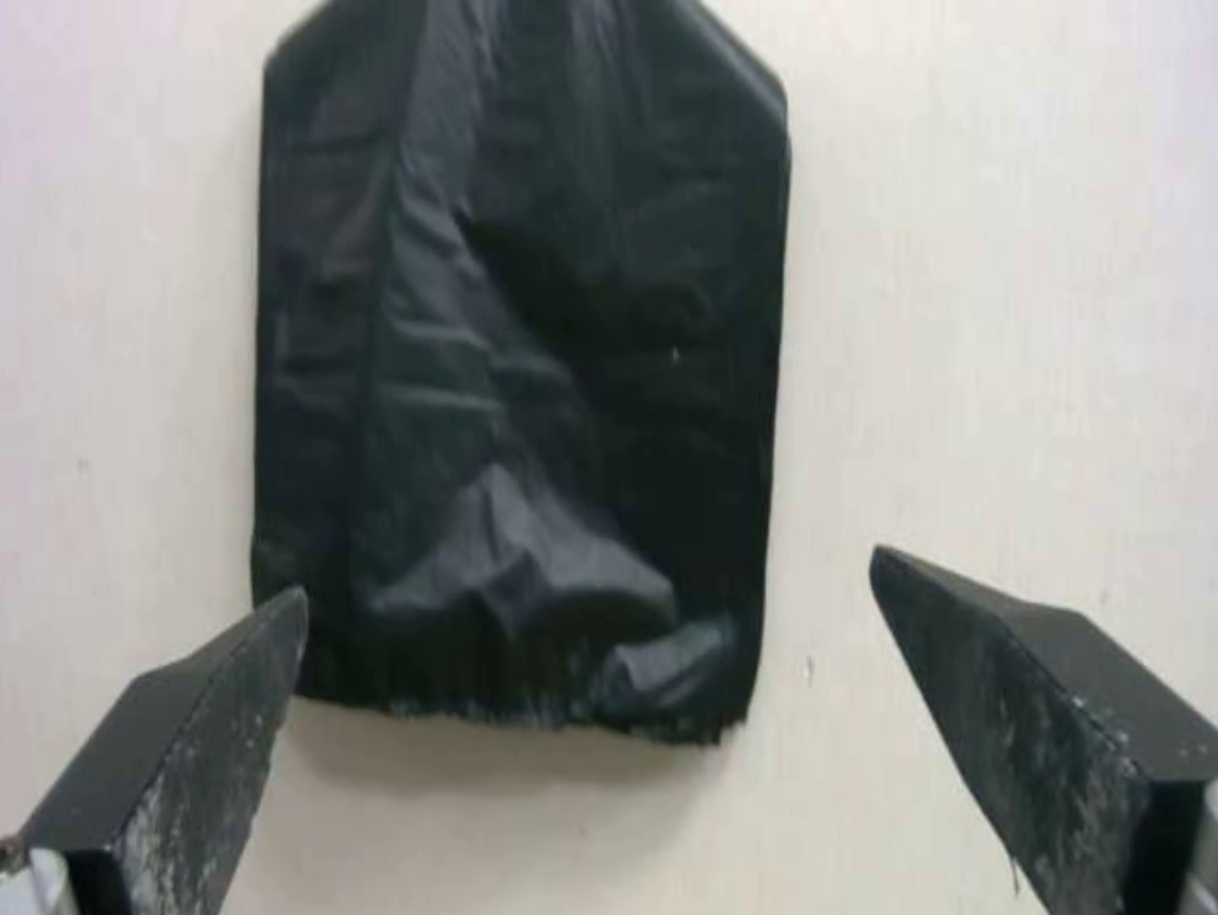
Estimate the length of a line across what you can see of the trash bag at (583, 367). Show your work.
True size ≈ 29.6 cm
Edge pixels: (258, 356), (776, 374)
Size in pixels = √((776 − 258)² + (374 − 356)²) = 518 px
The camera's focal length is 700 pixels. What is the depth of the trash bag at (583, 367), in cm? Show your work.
Depth = focal length × true size ÷ size in pixels = 700 × 29.6 ÷ 518 = 40.0 cm
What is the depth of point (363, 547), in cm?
38.4
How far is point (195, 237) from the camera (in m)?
0.454
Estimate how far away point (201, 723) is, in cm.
8.9
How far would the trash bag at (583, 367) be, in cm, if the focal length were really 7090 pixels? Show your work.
Depth = focal length × true size ÷ size in pixels = 7090 × 29.6 ÷ 518 = 405.1 cm
